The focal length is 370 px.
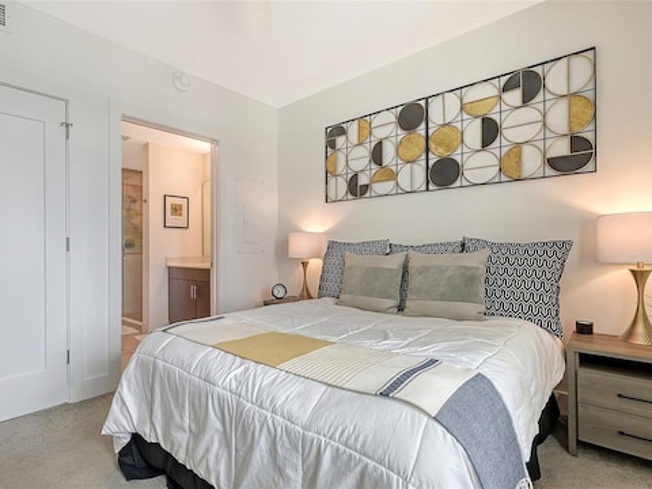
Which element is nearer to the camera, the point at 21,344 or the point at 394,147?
the point at 21,344

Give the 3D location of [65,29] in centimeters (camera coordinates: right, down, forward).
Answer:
(-180, -149, 238)

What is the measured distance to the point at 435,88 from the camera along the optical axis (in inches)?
117

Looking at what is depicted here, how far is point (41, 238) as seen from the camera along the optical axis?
7.48ft

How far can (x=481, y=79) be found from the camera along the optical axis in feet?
9.11

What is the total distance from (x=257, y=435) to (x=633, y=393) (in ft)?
5.86

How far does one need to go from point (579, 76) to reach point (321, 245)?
2175mm

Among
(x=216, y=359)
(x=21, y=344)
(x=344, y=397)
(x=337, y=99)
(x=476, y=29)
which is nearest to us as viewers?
(x=344, y=397)

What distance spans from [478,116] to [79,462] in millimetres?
3224

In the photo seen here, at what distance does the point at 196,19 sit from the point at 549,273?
271 cm

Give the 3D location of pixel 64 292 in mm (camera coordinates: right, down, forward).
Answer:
(-1819, 334, 2391)

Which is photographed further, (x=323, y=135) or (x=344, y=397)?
(x=323, y=135)

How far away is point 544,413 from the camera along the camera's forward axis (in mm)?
2031

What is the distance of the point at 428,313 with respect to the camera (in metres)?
2.25

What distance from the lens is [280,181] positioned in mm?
4045

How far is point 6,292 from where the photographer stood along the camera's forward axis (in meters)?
2.13

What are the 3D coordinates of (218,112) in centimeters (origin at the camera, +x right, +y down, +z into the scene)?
(-104, -125, 342)

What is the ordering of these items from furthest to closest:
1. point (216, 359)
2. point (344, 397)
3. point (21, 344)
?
point (21, 344) → point (216, 359) → point (344, 397)

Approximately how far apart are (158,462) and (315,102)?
3278mm

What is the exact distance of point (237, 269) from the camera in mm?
3631

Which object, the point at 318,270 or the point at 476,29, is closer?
the point at 476,29

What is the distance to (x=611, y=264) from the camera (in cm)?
227

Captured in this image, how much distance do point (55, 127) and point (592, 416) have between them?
140 inches
